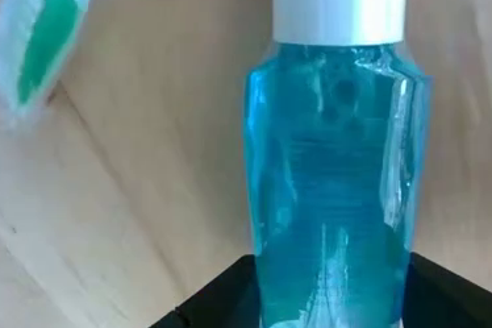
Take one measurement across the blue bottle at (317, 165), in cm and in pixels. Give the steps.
Real span ~ 3.6 cm
Edges: (246, 165), (421, 165)
Span in pixels = 421 - 246 = 175 px
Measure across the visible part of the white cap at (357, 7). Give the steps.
Real span ~ 2.4 cm
Edges: (274, 7), (404, 7)
Span in pixels = 404 - 274 = 130 px
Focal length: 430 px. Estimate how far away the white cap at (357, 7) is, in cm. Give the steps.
Depth = focal length * real span / span in pixels = 430 * 2.4 / 130 = 7.9 cm
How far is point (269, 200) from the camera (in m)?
0.087
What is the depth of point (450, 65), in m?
0.089
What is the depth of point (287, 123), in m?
0.080
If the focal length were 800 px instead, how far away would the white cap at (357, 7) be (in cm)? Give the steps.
Depth = focal length * real span / span in pixels = 800 * 2.4 / 130 = 14.8 cm
